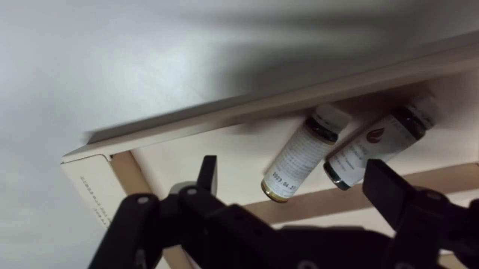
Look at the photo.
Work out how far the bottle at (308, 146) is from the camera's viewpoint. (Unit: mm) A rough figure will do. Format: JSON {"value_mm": 178}
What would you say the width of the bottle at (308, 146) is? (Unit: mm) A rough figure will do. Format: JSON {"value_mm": 25}
